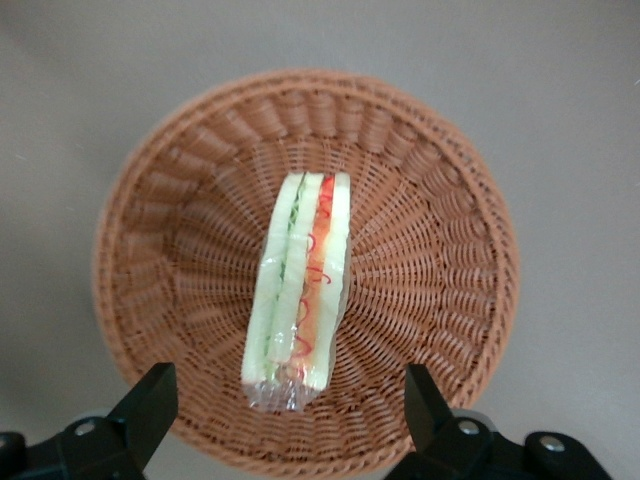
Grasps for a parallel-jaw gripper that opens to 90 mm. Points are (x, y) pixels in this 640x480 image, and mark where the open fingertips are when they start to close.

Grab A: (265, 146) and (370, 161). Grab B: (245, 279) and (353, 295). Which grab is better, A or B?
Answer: B

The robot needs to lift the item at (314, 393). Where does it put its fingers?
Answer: [[241, 267], [364, 281]]

